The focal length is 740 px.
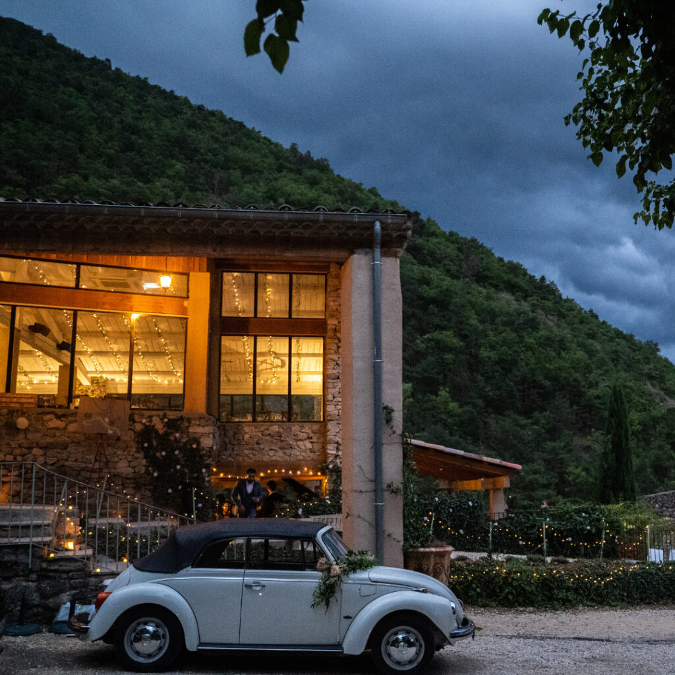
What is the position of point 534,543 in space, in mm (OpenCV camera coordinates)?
(4700, 4904, 17703)

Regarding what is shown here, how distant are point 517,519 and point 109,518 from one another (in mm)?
9734

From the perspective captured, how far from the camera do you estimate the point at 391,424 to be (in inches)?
380

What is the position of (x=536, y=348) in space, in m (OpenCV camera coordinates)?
(13.09, 0.71, 48.81)

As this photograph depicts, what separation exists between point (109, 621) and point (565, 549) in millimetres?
13248

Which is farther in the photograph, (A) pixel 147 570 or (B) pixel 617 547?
(B) pixel 617 547

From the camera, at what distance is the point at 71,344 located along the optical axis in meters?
16.2

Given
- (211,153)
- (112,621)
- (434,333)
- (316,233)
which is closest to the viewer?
(112,621)

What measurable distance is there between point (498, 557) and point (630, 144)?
951 centimetres

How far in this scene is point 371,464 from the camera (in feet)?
31.6

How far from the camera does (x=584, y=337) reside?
171ft

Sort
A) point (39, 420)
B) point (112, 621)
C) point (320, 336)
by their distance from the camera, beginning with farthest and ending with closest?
point (320, 336) > point (39, 420) > point (112, 621)

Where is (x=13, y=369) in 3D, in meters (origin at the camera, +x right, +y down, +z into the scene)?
(-6.72, 0.66, 15.41)

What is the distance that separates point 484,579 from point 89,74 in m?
37.2

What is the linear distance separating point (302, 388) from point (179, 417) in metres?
3.45

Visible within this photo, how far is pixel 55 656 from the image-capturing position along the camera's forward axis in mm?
7133

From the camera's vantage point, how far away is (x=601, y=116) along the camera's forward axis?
621 centimetres

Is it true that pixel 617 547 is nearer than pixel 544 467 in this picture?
Yes

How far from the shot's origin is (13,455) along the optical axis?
1506 centimetres

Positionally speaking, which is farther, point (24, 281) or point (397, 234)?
point (24, 281)

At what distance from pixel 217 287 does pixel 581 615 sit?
11.6m

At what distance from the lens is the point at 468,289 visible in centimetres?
5212

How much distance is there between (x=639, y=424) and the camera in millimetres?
43188
